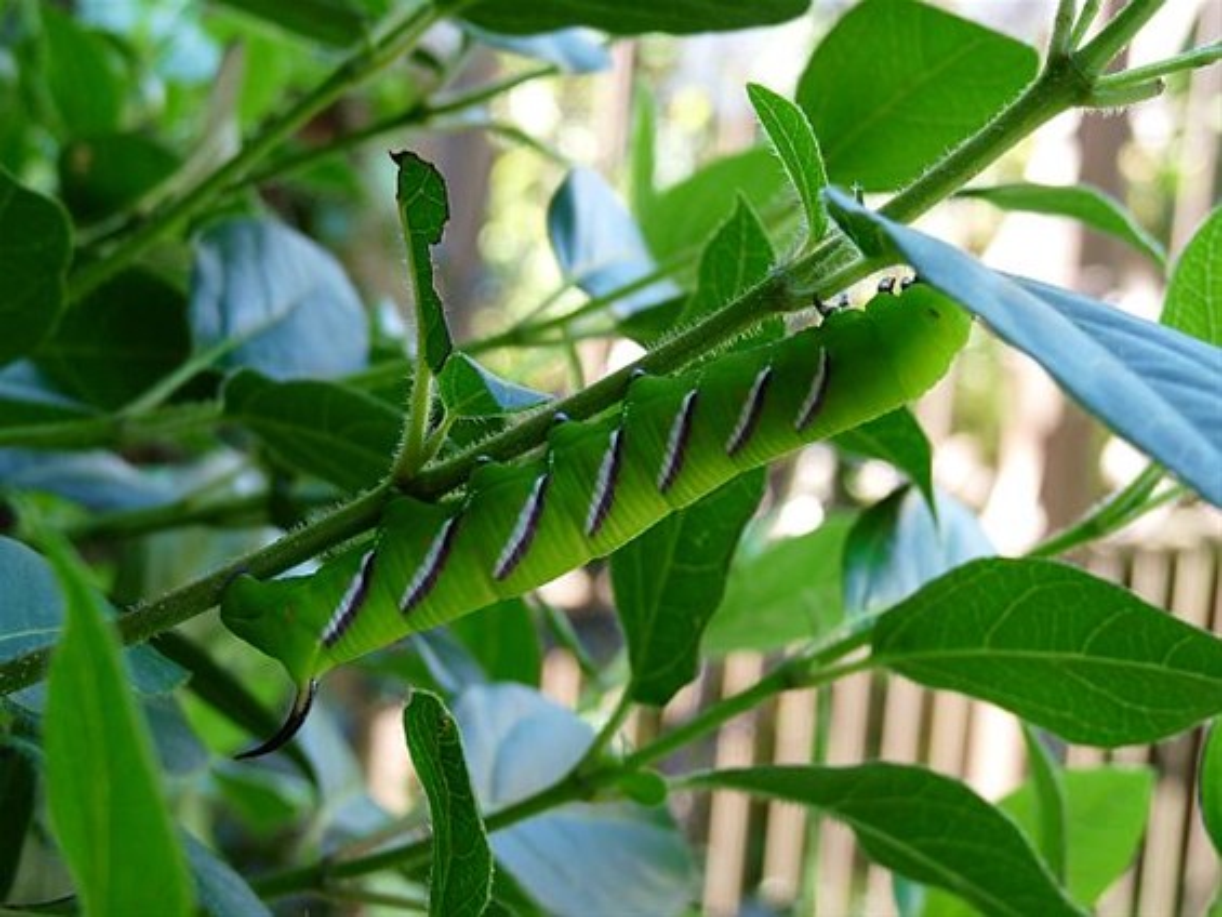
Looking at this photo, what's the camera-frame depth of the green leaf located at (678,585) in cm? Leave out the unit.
27.5

